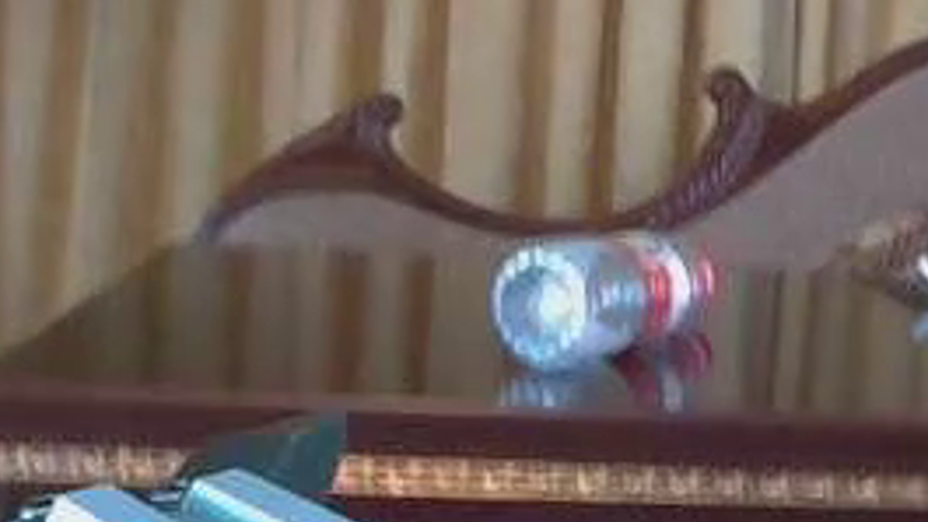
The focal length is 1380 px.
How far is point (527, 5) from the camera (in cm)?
280.9
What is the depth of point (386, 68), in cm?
273.3
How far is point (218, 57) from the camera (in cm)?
274.2
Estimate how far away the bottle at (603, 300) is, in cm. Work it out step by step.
True size ≈ 6.1 cm
Edges: (597, 235), (608, 354)
Apparent size = √((608 - 597)² + (354 - 235)²) = 120 px
Distance = focal length · true size / apparent size = 1380 · 6.1 / 120 = 70.2 cm
